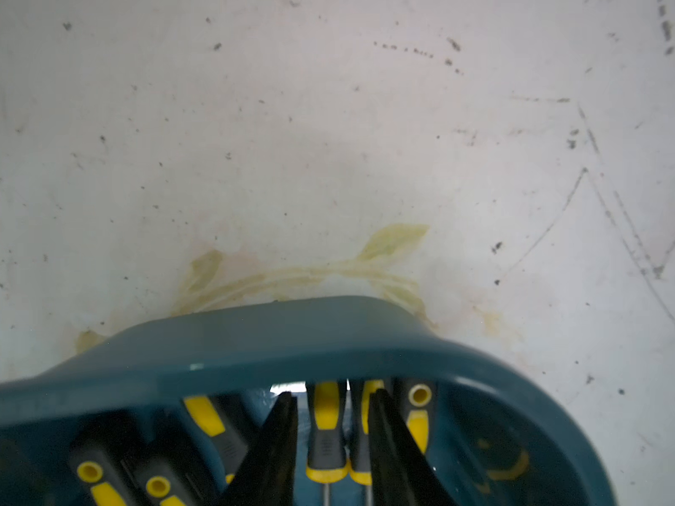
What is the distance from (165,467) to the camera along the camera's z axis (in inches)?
4.14

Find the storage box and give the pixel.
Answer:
[240, 346]

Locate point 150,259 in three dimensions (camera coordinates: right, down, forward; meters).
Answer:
(-0.073, 0.002, 0.109)

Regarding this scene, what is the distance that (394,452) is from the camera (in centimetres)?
7.0

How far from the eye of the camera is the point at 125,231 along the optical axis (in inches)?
4.21

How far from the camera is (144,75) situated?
0.325 feet

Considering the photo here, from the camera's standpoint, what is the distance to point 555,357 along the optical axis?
12.7cm

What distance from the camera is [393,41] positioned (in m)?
0.102

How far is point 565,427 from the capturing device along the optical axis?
0.175 ft

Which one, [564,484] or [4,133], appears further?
[4,133]

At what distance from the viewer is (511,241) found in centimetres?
11.7

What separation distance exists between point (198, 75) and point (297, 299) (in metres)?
0.086

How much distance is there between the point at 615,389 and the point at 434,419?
91mm

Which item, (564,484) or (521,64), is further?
(521,64)

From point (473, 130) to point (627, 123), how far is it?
6.1 cm

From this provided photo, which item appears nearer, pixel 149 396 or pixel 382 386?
pixel 149 396

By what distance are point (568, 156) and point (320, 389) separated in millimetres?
129

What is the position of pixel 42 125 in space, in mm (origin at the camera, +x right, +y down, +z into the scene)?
(-106, -43, 100)
